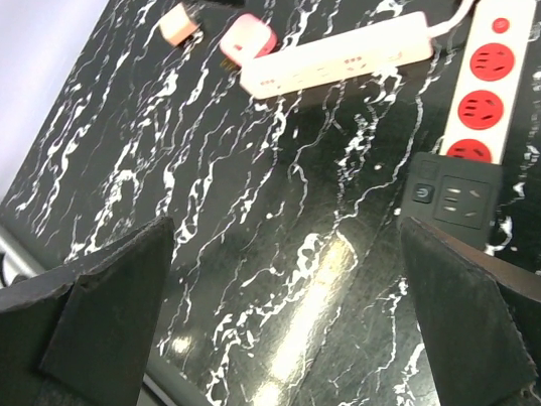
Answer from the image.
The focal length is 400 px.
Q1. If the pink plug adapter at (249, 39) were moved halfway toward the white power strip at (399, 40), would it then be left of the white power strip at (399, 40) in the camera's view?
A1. yes

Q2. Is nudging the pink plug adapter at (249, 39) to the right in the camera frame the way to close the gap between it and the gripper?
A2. yes

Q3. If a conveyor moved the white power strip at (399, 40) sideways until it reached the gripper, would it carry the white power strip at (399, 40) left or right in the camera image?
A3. left

